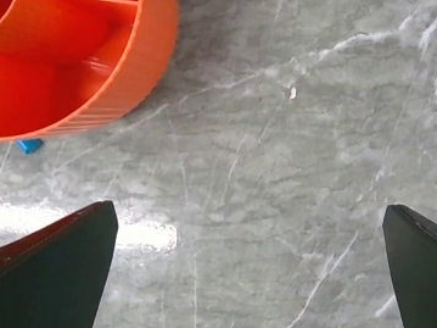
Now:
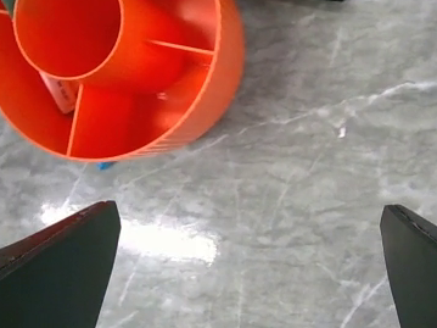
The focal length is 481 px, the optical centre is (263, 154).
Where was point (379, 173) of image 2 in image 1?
[335, 135]
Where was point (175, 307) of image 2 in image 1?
[124, 299]
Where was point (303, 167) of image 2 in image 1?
[253, 134]
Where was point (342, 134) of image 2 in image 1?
[293, 95]
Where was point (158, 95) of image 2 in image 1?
[88, 65]
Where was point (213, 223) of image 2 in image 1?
[159, 203]
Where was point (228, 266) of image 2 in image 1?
[179, 249]
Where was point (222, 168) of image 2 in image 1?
[164, 142]
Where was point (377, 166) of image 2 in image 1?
[334, 127]
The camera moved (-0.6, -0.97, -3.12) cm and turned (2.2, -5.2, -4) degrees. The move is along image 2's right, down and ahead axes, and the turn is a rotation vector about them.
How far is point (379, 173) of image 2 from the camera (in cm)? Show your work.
Match in image 1: (335, 135)
Lens distortion: small
With the camera's turn undone = (335, 135) rotated by (-2.2, 5.2, 4) degrees = (381, 160)
Disparity in y = 160 - 173 = -13 px
Pixels from centre = 160 - 154 = 6 px
Depth = (focal length × move down - pixels from centre × move ahead) / disparity = (481 × (-0.97) - 6 × (-3.12)) / (-13) = (-466.57 - (-18.72)) / (-13) = -447.85 / (-13) = 34.5 cm
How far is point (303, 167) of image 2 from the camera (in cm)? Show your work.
Match in image 1: (253, 134)
Lens distortion: small
With the camera's turn undone = (253, 134) rotated by (-2.2, 5.2, 4) degrees = (297, 153)
Disparity in y = 153 - 167 = -14 px
Pixels from centre = 153 - 154 = -1 px
Depth = (focal length × move down - pixels from centre × move ahead) / disparity = (481 × (-0.97) - (-1) × (-3.12)) / (-14) = (-466.57 - 3.12) / (-14) = -469.69 / (-14) = 33.5 cm
